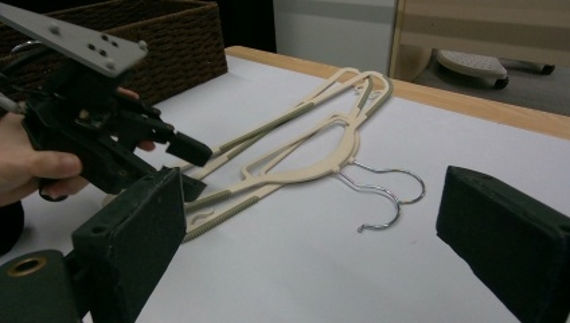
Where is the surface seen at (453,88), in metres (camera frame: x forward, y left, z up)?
(1.657, -0.965, 0.416)

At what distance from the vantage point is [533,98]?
1.49 meters

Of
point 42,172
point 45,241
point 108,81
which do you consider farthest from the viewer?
point 45,241

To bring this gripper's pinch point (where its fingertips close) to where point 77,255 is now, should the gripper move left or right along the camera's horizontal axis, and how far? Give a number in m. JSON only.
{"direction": "left", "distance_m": 0.050}

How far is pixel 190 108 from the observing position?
45.1 centimetres

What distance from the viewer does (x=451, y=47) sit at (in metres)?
1.28

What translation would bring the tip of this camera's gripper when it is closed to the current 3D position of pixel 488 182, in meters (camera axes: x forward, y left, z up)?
(-0.032, -0.048, 0.001)

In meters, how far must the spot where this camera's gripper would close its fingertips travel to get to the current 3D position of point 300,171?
0.20

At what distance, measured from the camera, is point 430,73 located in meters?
1.83

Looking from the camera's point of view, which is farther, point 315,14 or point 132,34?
point 315,14

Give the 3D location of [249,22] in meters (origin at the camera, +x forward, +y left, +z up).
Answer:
(1.481, 0.179, 0.706)

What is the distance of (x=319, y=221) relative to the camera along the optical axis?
26.2 cm

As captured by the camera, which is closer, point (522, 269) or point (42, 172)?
point (522, 269)

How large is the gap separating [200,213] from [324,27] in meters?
1.53

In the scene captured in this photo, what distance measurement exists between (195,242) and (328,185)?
0.14 m

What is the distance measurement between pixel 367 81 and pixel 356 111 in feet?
0.29

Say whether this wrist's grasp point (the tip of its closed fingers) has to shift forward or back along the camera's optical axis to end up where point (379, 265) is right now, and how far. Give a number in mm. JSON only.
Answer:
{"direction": "forward", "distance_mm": 111}

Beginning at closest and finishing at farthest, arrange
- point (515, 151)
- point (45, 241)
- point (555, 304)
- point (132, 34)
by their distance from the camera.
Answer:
point (555, 304) → point (45, 241) → point (515, 151) → point (132, 34)

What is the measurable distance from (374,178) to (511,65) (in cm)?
207.9

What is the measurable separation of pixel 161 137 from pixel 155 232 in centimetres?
22.0

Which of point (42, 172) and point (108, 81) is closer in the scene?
point (42, 172)

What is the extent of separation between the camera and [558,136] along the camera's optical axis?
13.65 inches

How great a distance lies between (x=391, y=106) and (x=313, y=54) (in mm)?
1415

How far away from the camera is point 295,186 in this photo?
300 mm

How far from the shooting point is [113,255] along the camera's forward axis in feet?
0.19

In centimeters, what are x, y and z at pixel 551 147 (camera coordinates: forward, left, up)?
(30.6, -28.2, 1.5)

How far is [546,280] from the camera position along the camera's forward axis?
6.2 cm
